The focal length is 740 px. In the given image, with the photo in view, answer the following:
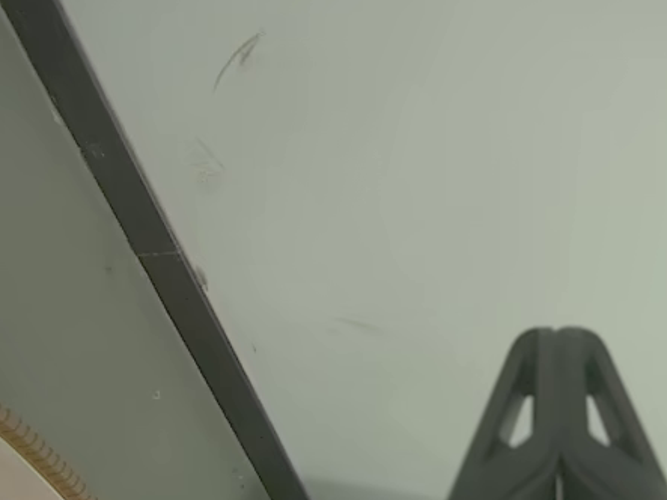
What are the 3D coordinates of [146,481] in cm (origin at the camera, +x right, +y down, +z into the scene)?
(-15.6, 20.2, 71.6)

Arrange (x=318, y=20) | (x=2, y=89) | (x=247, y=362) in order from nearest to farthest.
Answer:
(x=318, y=20) → (x=2, y=89) → (x=247, y=362)

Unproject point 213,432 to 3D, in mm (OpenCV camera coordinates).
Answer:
(-113, 182, 799)

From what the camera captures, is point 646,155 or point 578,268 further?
point 578,268

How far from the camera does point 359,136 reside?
1.944ft

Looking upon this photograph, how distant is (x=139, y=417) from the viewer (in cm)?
71.8

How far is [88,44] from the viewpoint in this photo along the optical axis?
2.093ft

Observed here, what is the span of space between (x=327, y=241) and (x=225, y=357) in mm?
188

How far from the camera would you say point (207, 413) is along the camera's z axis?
31.27 inches

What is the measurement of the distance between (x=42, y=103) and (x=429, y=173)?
30.7 cm

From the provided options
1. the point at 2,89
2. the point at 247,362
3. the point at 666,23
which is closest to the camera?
the point at 666,23

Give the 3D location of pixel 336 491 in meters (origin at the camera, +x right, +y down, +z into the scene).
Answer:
(0.005, 0.264, 0.838)

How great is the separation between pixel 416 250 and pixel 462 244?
42 millimetres

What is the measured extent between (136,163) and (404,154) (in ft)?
0.762

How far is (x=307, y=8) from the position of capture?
0.553m

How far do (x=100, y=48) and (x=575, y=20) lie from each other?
36.7cm

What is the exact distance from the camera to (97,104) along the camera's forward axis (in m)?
0.663

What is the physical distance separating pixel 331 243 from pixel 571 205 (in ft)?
0.693

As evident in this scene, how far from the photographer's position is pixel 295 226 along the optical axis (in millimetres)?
662

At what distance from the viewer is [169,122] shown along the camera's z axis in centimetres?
65.1

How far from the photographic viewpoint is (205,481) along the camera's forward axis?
78.6cm

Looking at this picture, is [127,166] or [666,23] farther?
[127,166]

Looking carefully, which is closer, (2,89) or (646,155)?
(646,155)
